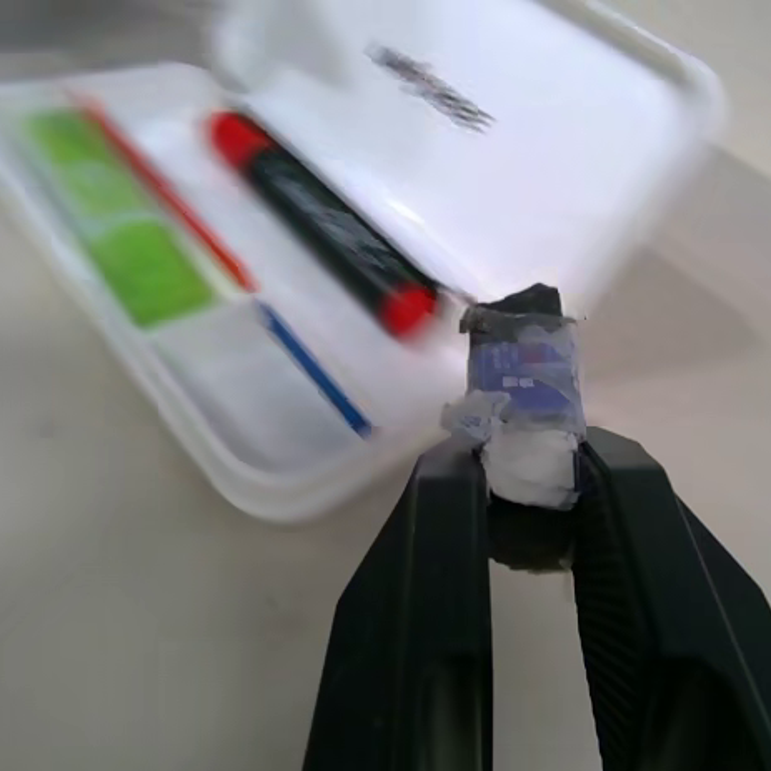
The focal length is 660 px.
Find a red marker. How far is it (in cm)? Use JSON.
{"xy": [390, 287], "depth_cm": 20.1}
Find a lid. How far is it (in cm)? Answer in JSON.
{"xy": [353, 82], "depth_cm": 23.0}
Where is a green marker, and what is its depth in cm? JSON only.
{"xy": [124, 225], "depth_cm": 20.8}
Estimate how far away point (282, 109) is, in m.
0.246
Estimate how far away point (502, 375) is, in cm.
9.5
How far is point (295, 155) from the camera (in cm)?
23.4
